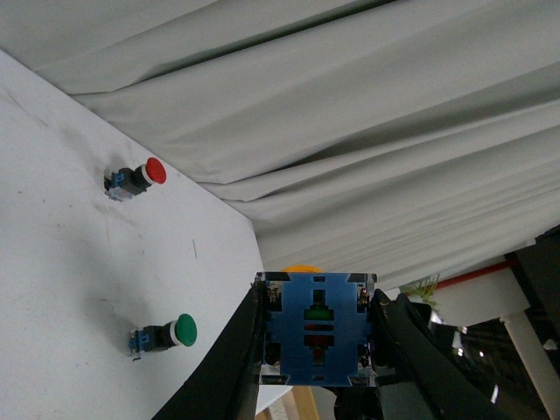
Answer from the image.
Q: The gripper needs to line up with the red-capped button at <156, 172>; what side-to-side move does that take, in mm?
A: Left by 171 mm
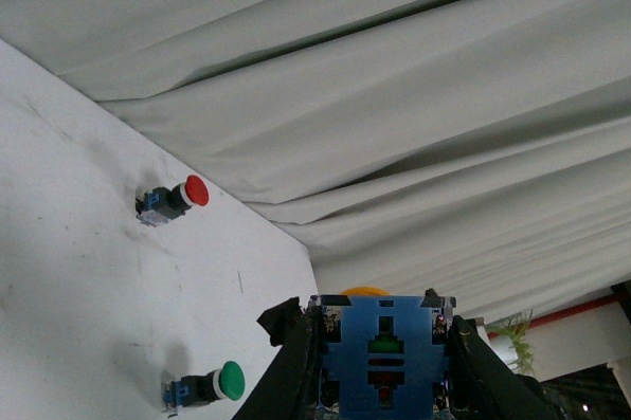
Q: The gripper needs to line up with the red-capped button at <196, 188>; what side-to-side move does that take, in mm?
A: Left by 166 mm
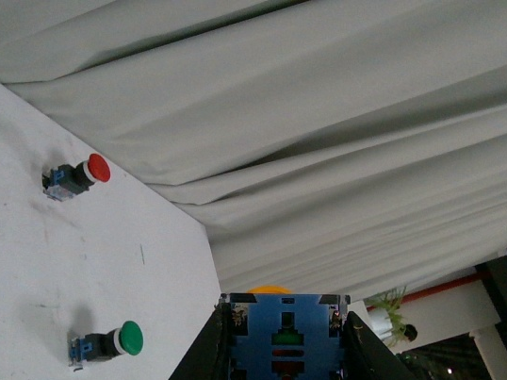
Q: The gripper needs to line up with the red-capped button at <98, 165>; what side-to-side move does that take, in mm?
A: Left by 165 mm
